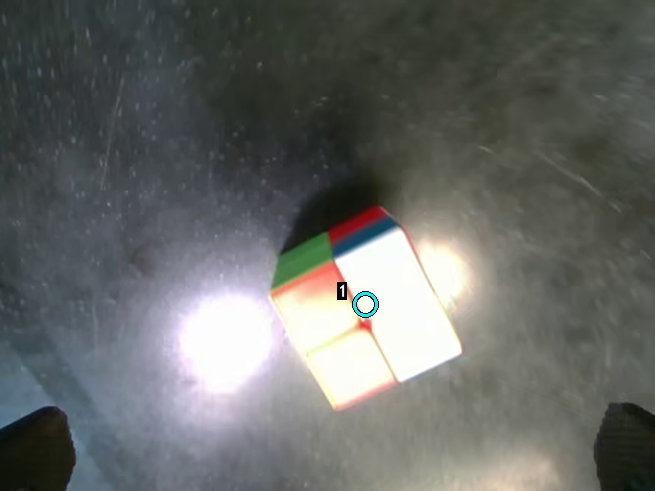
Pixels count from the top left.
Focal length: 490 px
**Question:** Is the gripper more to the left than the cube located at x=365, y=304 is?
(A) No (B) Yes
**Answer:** (B) Yes

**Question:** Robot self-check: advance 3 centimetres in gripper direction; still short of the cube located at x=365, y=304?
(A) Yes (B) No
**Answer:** (A) Yes

